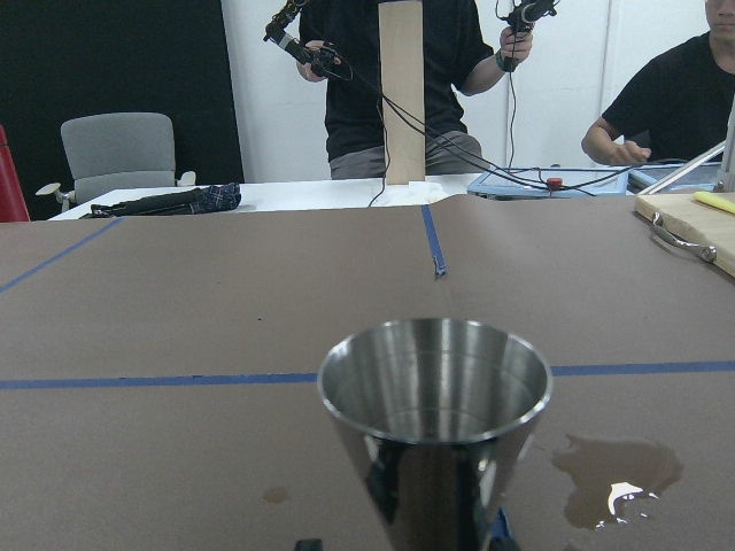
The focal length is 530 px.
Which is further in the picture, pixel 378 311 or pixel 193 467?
pixel 378 311

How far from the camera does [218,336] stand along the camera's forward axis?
0.39 metres

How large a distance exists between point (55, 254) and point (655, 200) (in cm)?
66.3

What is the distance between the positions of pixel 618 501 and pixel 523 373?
150 mm

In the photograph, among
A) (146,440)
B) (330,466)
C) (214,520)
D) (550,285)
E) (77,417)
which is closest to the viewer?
(214,520)

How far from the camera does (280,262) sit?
0.53 metres

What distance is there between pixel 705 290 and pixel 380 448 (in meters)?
0.41

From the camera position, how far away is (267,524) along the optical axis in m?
0.23

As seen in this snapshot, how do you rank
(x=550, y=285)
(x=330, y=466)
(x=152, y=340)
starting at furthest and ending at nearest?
(x=550, y=285)
(x=152, y=340)
(x=330, y=466)

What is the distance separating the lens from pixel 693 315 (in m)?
0.38

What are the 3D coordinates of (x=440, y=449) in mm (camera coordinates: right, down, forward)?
(12, 29, 91)

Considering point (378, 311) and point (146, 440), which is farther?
point (378, 311)

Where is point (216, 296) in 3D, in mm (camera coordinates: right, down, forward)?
(-129, 16, 454)

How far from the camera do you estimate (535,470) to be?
245 millimetres

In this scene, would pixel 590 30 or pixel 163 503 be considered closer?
pixel 163 503

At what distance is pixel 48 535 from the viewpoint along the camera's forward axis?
0.23 m

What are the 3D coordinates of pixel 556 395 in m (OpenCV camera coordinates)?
(0.105, 0.065, 0.299)

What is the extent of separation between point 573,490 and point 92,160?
8.049 ft

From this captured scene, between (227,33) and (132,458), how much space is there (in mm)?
2406

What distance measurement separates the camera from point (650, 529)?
8.32 inches

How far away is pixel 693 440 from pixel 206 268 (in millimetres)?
419

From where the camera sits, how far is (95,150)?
2.25 metres

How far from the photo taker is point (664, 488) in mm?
230
